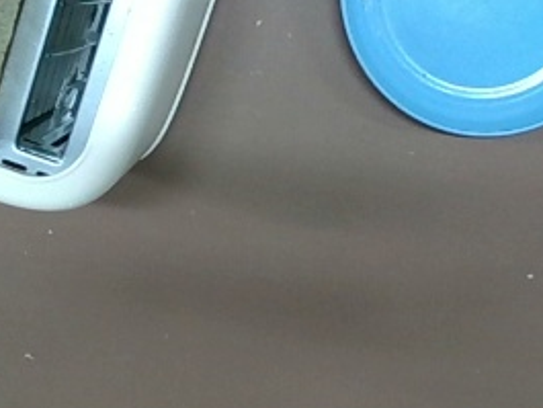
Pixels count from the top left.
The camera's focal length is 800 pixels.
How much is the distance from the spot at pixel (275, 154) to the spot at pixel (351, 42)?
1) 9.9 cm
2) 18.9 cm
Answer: 1
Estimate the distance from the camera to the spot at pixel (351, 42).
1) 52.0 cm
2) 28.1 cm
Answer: 1
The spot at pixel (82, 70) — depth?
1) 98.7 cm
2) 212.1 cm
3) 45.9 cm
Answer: 3
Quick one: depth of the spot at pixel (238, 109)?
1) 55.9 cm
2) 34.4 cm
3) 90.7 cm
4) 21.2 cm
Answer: 1
